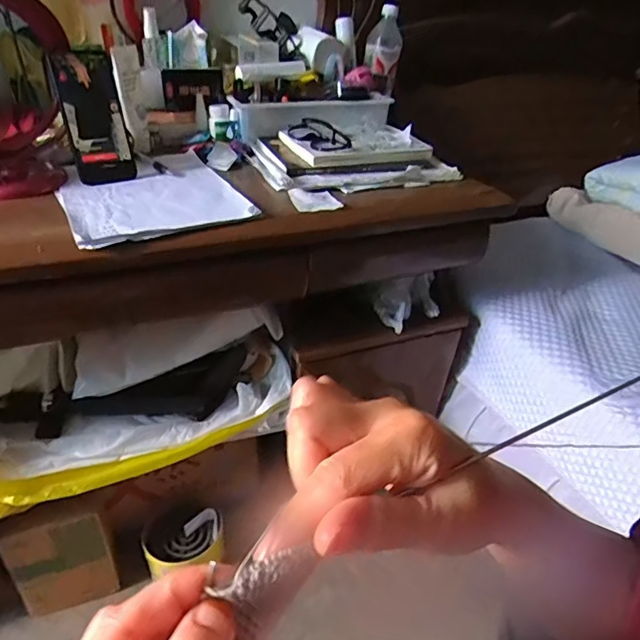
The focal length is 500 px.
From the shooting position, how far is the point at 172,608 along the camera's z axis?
0.588 feet

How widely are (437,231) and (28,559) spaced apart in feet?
2.60

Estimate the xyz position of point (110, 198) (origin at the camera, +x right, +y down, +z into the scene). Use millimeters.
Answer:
(-266, -155, 634)

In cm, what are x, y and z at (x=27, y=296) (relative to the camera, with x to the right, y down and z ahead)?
(-33.2, -2.7, 56.5)

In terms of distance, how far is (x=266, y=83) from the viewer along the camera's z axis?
2.736 feet

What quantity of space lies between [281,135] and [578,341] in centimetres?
57.7

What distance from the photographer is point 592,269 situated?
38.37 inches

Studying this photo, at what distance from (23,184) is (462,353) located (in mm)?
728

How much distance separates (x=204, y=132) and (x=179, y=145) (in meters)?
0.05

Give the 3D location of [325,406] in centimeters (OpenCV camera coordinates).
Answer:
(0.2, 3.9, 22.5)

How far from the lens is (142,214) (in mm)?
591

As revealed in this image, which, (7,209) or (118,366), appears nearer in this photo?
(7,209)

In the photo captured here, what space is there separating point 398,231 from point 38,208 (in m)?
0.46

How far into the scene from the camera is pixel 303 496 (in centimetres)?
20.0

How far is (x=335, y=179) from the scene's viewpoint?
703mm

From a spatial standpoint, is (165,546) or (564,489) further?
(165,546)

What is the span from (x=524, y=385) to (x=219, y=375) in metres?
0.48

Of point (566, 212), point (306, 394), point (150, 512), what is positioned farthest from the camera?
point (566, 212)

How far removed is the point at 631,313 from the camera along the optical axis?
2.771ft

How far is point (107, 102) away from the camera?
671mm

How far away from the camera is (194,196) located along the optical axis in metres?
0.66

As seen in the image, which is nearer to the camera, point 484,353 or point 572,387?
point 572,387

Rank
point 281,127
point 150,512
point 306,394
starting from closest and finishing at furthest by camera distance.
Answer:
point 306,394
point 281,127
point 150,512
